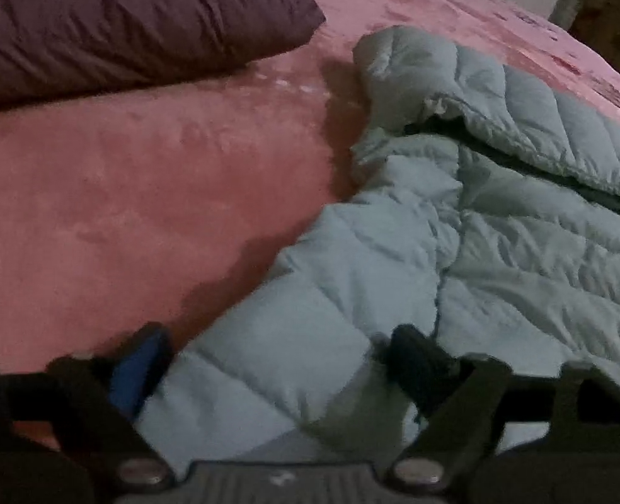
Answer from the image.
Is the purple garment @ column 1, row 2 out past 8 cm from the camera? Write 1 for yes and 0 for no.
=> 1
Point to a pale green padded jacket, then give the depth in cm.
=> column 537, row 260, 21 cm
Where in the image do you see the bed, and how far from the camera (in cm)?
=> column 20, row 223, 17 cm
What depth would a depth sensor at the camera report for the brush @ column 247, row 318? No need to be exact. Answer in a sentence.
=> This image doesn't seem to have a brush in it.
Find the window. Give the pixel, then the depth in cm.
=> This photo doesn't show any window.
